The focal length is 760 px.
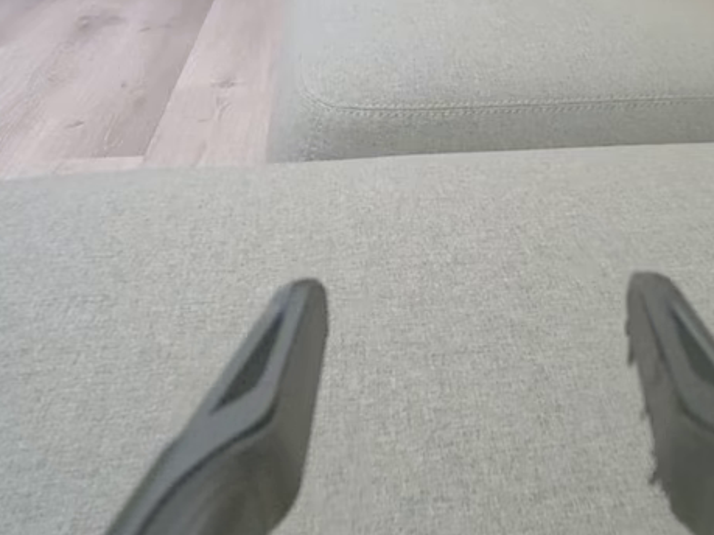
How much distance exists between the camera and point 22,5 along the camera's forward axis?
2.142m

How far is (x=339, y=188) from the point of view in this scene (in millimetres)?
436

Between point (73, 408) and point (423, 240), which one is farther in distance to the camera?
point (423, 240)

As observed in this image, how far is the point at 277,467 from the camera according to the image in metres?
0.085

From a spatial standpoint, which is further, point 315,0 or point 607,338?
point 315,0

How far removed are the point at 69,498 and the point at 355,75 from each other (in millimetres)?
486

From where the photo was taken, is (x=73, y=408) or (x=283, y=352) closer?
(x=283, y=352)

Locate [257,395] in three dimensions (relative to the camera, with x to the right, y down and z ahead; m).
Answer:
(-0.011, 0.014, 0.087)

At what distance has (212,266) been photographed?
14.44 inches

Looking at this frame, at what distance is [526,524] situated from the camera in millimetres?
232

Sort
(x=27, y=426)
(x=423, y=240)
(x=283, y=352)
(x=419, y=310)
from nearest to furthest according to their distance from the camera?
(x=283, y=352) < (x=27, y=426) < (x=419, y=310) < (x=423, y=240)

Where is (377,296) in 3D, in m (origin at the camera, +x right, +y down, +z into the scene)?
(0.009, 0.012, 0.332)

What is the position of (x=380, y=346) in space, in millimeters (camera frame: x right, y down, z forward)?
(10, 31, 303)

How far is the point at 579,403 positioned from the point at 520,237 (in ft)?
0.381

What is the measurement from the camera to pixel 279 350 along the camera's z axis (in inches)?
3.67

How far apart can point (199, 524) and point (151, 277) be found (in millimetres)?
300

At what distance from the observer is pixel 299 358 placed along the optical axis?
0.094m

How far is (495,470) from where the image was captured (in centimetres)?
24.9

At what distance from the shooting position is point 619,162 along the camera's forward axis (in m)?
0.443

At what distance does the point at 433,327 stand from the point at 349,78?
0.409 meters

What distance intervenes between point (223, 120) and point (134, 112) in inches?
6.87

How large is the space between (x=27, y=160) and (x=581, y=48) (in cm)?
100.9

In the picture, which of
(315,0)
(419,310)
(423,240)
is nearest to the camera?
(419,310)
